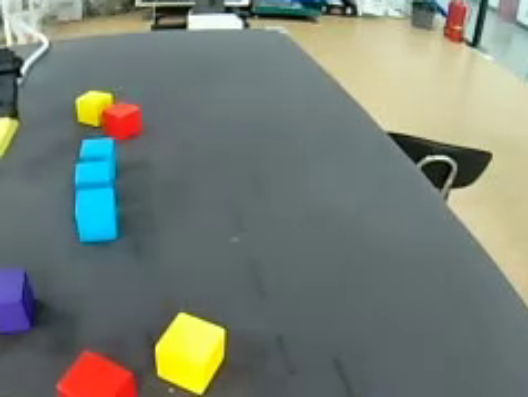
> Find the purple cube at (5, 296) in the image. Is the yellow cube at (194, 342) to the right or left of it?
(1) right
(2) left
1
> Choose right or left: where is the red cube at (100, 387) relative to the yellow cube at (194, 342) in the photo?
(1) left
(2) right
1
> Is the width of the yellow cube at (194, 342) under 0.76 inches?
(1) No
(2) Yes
1
